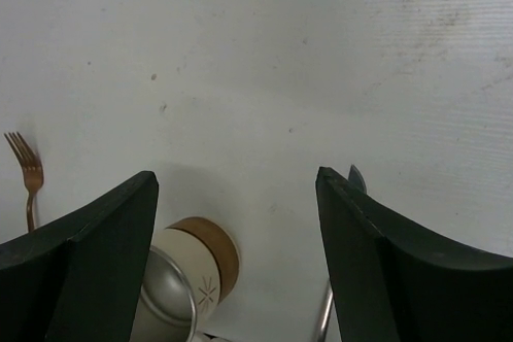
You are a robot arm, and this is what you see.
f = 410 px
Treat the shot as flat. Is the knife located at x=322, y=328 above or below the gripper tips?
below
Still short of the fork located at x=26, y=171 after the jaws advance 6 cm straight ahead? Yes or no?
yes
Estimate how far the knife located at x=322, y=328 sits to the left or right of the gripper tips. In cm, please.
right by 5.8
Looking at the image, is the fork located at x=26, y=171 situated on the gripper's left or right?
left
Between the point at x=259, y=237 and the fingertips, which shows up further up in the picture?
the fingertips
